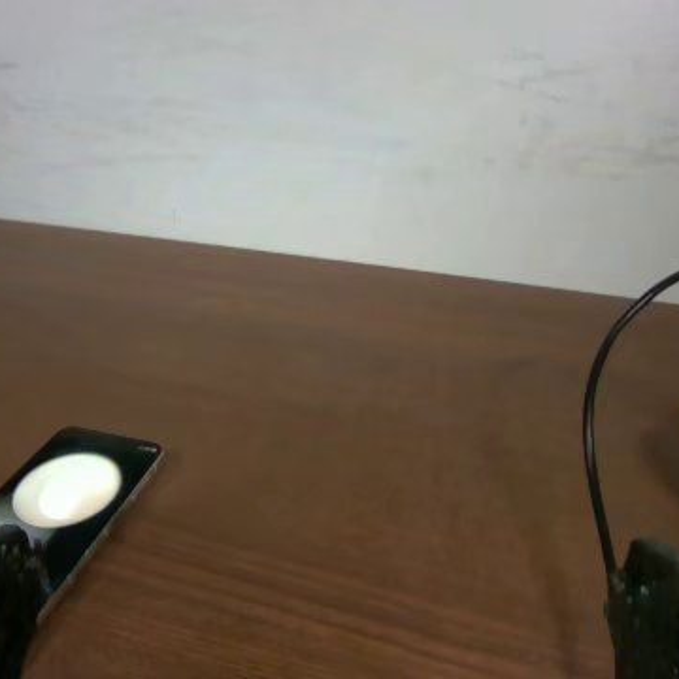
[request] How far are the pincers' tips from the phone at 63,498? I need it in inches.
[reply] 11.0 inches
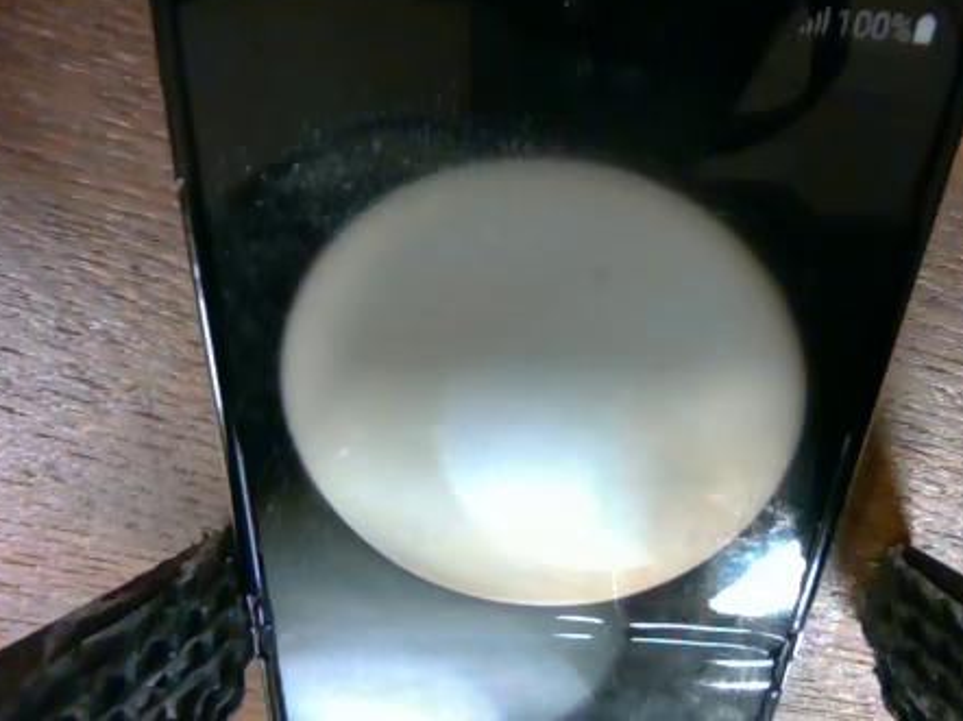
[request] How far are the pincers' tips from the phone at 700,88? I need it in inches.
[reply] 2.5 inches
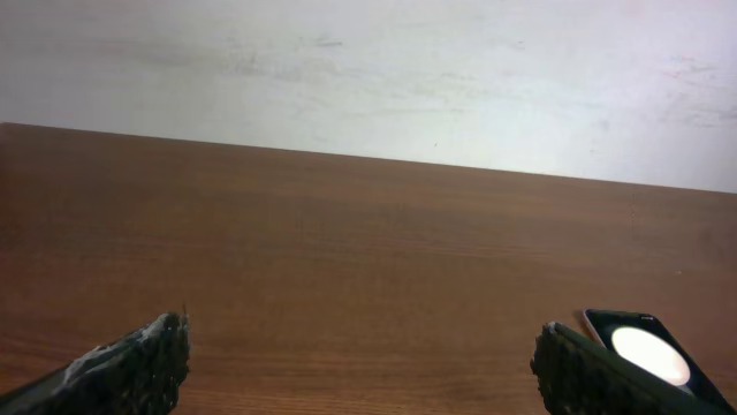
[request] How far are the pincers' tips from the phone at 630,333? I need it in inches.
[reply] 13.7 inches
